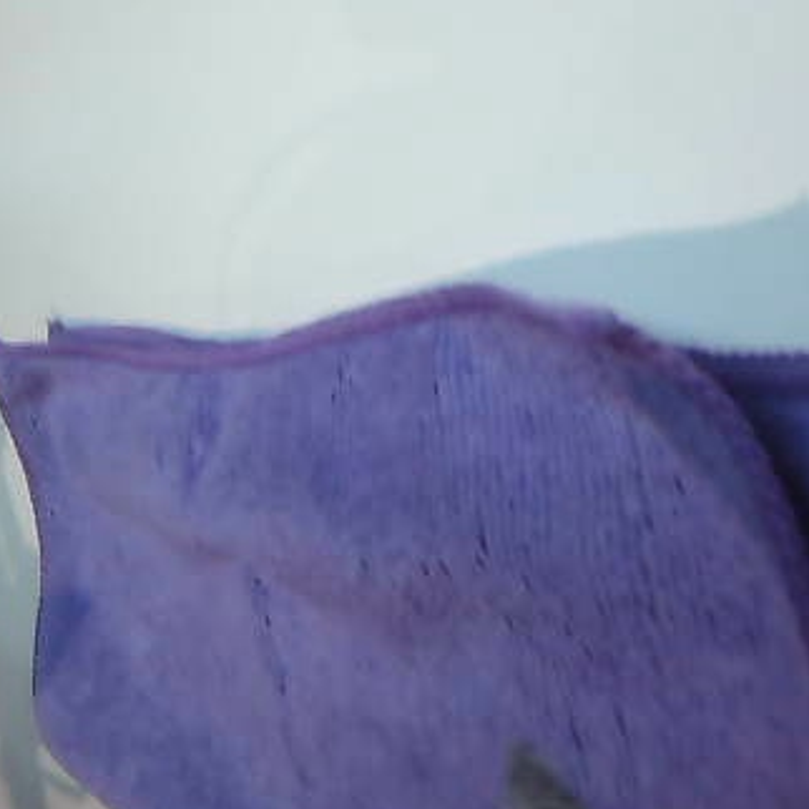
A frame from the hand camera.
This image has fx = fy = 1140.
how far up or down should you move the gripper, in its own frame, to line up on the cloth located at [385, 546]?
5.4 cm down.
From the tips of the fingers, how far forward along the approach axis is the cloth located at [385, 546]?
8.3 cm forward.
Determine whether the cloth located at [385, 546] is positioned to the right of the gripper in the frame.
Yes.
